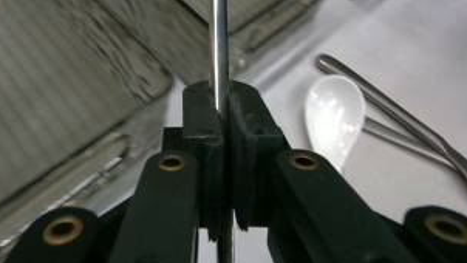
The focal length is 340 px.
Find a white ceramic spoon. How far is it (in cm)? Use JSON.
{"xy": [334, 104], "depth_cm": 26.3}
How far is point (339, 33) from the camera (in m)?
0.307
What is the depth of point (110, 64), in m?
0.239
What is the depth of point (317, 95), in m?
0.266
